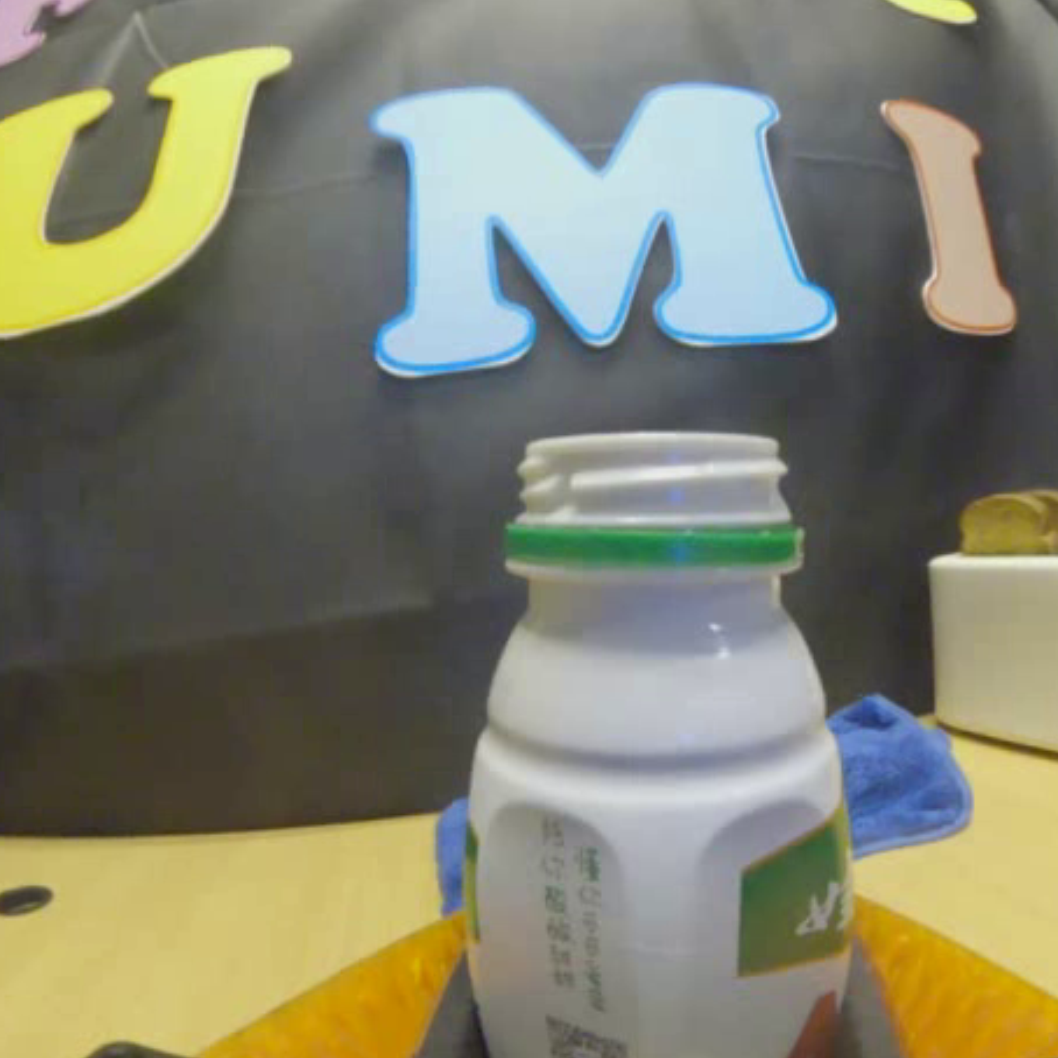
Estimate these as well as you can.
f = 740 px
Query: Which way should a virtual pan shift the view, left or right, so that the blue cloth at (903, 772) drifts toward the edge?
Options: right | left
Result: left
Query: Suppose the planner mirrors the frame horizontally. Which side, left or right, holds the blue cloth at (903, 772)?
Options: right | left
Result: left
